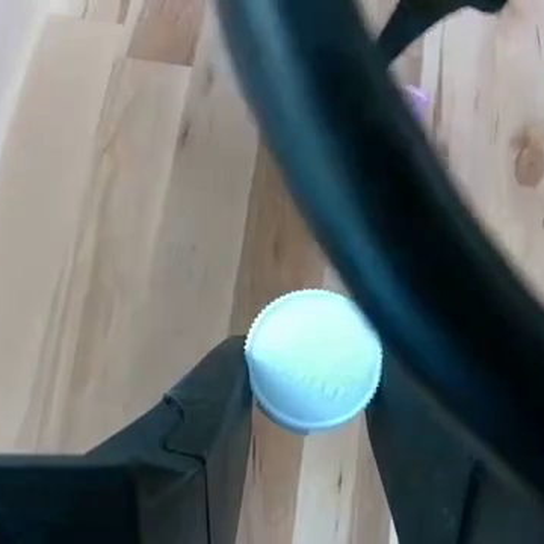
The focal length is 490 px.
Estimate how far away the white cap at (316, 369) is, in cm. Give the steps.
Real span ~ 2.6 cm
Opposite edges: (300, 292), (329, 428)
Span in the image = sqrt((329 - 300)**2 + (428 - 292)**2) = 139 px
Depth = focal length * real span / span in the image = 490 * 2.6 / 139 = 9.2 cm
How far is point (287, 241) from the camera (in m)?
0.256
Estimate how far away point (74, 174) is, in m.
0.258
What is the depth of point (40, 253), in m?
0.247
